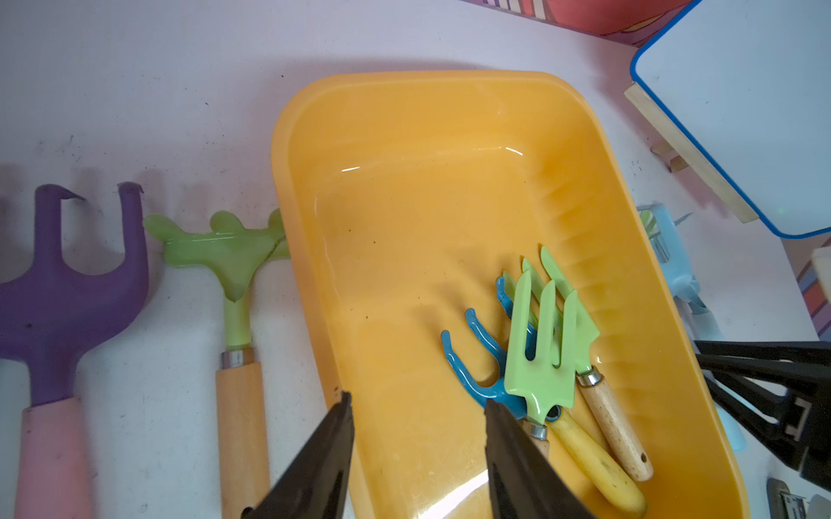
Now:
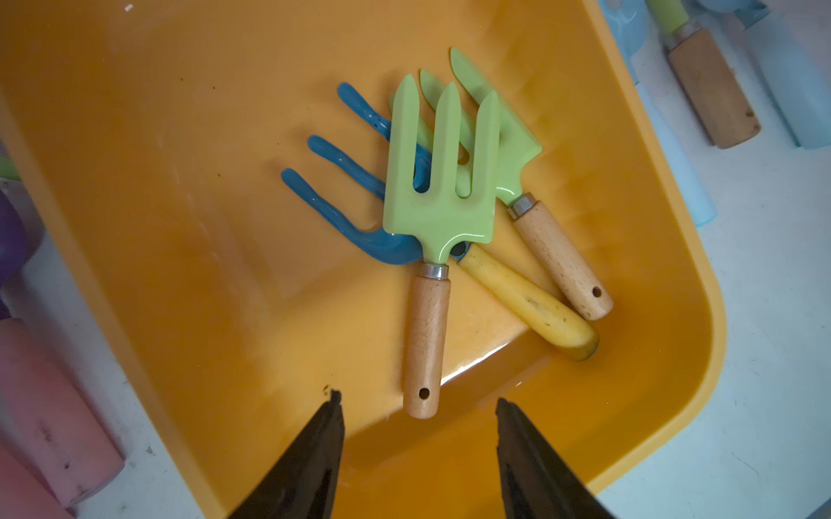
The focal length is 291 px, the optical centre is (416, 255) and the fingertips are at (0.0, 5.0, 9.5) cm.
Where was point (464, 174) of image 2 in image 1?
[555, 348]
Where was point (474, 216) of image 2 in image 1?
[563, 384]
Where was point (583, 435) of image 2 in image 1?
out of view
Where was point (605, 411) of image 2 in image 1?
out of view
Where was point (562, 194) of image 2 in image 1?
[613, 369]
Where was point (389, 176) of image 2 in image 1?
[511, 345]
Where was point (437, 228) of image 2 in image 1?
[540, 392]
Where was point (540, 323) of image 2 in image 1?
[609, 484]
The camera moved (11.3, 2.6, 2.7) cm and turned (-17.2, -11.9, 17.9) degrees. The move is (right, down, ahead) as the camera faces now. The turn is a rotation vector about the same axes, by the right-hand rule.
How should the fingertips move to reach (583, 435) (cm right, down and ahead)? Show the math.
Same point in image 1: out of view, so can't triangulate
Depth ≈ 15.7 cm
Right of the camera ≈ 9.0 cm
Down from the camera ≈ 9.1 cm
From the fingertips = (right, down, depth) - fingertips = (9.0, 9.1, 15.7) - (0.0, 5.0, 9.5) = (9.0, 4.1, 6.2) cm
Between the fingers? no
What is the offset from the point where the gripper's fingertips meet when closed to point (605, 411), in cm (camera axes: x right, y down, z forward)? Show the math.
Same point in image 1: out of view, so can't triangulate
Depth ≈ 16.2 cm
Right of the camera ≈ 10.5 cm
Down from the camera ≈ 8.2 cm
From the fingertips = (right, down, depth) - fingertips = (10.5, 8.2, 16.2) - (0.0, 5.0, 9.5) = (10.5, 3.2, 6.7) cm
Between the fingers? no
